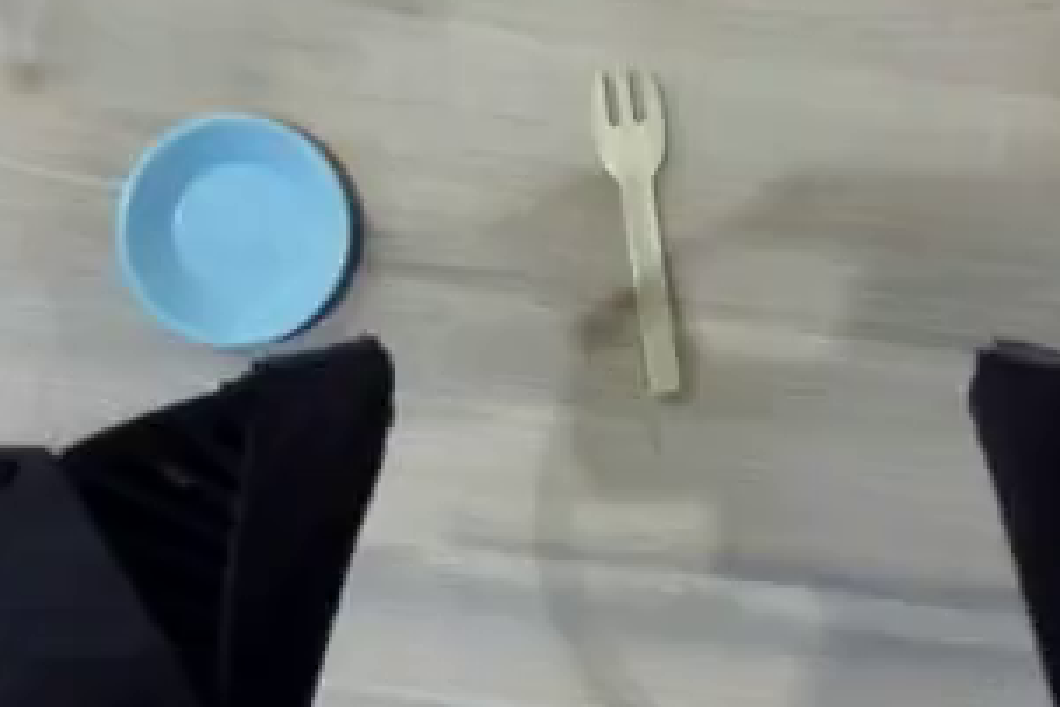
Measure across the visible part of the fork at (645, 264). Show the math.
Physical size ≈ 11.3 cm
Opposite edges: (624, 71), (660, 398)
Apparent size = √((660 - 624)² + (398 - 71)²) = 329 px
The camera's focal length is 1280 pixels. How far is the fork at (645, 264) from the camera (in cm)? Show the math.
Depth = focal length · physical size / apparent size = 1280 · 11.3 / 329 = 44.0 cm
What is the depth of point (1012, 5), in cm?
44.3
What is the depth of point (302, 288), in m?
0.43
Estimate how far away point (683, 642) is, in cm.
44.6
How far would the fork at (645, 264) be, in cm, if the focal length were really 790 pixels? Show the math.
Depth = focal length · physical size / apparent size = 790 · 11.3 / 329 = 27.1 cm
